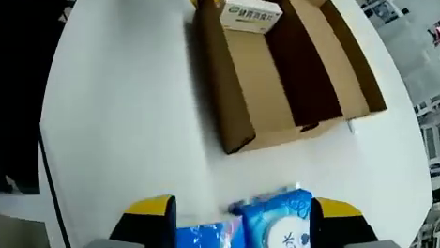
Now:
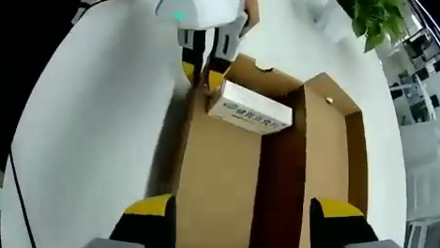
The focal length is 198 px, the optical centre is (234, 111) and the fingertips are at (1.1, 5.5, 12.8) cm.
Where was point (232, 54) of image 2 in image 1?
out of view
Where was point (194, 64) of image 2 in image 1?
out of view
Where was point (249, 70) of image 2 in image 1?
out of view
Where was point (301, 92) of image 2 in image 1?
out of view
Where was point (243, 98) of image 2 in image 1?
[241, 1]
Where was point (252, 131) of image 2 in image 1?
[254, 32]
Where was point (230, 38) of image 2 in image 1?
out of view
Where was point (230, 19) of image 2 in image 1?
out of view
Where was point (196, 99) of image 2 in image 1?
[206, 12]
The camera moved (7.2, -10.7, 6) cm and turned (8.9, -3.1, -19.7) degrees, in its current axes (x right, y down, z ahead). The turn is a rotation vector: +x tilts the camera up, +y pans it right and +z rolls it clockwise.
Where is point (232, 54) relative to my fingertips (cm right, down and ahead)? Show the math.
In image 1: out of view, so can't triangulate
Estimated depth ≈ 23.0 cm
Right of the camera ≈ -0.3 cm
Down from the camera ≈ -6.9 cm
From the fingertips = (right, down, depth) - fingertips = (-0.3, -6.9, 23.0) - (1.1, 5.5, 12.8) = (-1.4, -12.4, 10.2) cm
Would the fingertips close on that exact spot? no
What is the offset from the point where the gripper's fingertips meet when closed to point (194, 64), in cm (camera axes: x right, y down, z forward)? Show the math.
In image 1: out of view, so can't triangulate
Estimated depth ≈ 25.5 cm
Right of the camera ≈ -5.3 cm
Down from the camera ≈ -6.3 cm
From the fingertips = (right, down, depth) - fingertips = (-5.3, -6.3, 25.5) - (1.1, 5.5, 12.8) = (-6.4, -11.8, 12.7) cm
Would the fingertips close on that exact spot? no
